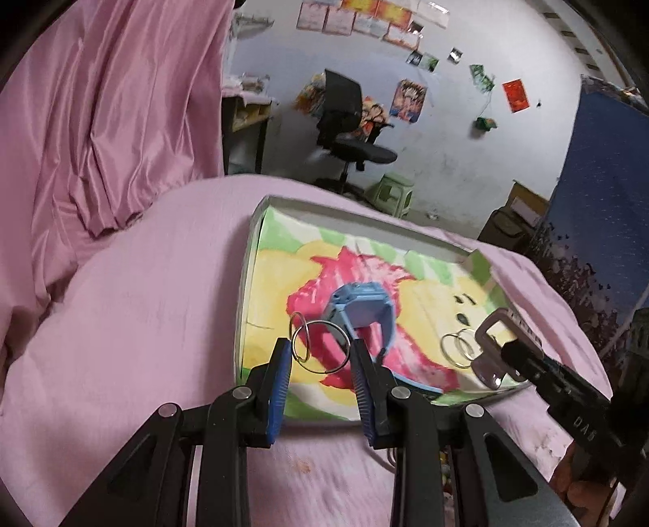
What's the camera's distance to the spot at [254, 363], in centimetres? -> 14.9 centimetres
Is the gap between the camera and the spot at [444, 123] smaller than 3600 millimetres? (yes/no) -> yes
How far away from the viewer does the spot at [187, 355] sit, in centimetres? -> 14.6 centimetres
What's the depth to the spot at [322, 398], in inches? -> 5.4 inches
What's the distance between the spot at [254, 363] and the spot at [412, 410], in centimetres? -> 11.1 centimetres
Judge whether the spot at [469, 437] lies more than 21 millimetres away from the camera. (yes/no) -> yes
